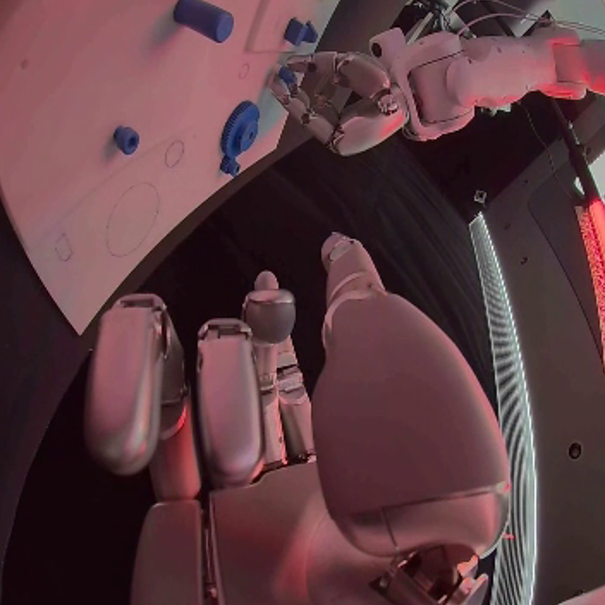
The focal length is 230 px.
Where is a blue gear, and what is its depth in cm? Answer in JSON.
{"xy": [239, 129], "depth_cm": 21.9}
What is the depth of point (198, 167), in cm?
21.1
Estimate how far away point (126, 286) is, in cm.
20.0
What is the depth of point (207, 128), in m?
0.185
